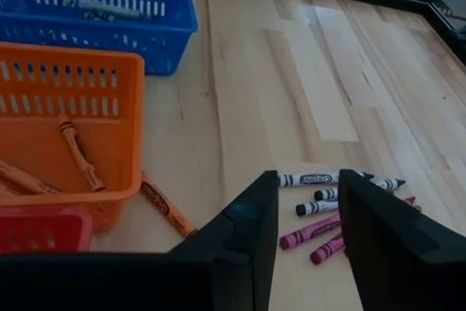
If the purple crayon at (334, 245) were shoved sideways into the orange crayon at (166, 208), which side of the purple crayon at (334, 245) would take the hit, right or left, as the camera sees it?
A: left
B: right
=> A: left
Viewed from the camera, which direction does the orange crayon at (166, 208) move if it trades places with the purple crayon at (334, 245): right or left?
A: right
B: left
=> A: right
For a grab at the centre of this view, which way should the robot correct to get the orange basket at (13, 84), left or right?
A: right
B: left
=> B: left
